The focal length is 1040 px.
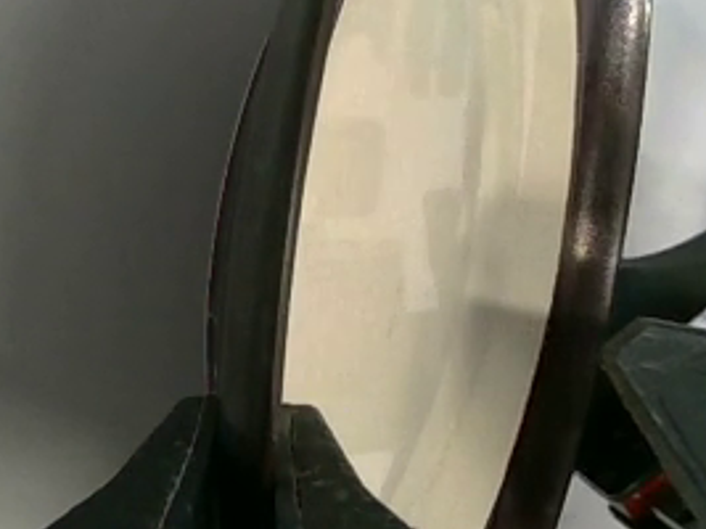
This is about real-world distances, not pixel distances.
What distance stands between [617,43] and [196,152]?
11.9 centimetres

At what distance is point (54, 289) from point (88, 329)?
13 millimetres

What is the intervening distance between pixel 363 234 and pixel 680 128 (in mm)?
264

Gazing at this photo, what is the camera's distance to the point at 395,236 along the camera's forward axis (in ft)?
0.74

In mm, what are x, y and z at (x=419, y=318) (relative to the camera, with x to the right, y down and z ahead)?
(15, 13, 243)

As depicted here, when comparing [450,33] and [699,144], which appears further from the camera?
[699,144]

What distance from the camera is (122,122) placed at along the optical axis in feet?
0.65

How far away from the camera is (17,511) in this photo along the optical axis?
0.646 feet

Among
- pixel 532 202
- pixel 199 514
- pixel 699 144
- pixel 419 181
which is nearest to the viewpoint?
pixel 199 514

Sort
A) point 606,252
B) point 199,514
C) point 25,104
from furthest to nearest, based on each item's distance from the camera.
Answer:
1. point 606,252
2. point 25,104
3. point 199,514

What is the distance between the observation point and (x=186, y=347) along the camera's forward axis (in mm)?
226

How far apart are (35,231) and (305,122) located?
8.5 centimetres

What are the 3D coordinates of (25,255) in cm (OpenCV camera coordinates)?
(-6.0, -0.2, 18.6)

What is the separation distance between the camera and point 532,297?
28.0cm

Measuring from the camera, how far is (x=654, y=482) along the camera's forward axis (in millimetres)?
292

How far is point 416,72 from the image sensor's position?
217 millimetres

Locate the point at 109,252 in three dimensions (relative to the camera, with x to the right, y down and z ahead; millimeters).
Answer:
(-48, -2, 202)

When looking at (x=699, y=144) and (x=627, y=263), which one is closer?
(x=627, y=263)

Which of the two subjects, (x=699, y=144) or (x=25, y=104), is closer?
(x=25, y=104)

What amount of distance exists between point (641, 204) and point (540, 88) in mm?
181

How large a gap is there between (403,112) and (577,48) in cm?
6.7

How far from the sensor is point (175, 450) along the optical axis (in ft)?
0.39

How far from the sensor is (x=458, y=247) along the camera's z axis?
250mm
